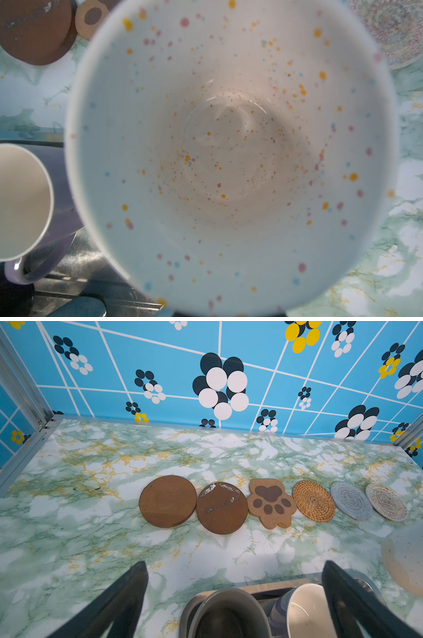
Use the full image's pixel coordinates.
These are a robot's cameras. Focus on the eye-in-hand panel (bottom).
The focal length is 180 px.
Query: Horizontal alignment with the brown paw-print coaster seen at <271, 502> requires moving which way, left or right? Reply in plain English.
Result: Right.
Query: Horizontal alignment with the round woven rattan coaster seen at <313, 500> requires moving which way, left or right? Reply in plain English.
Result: Right.
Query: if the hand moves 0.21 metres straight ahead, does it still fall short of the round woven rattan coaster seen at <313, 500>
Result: yes
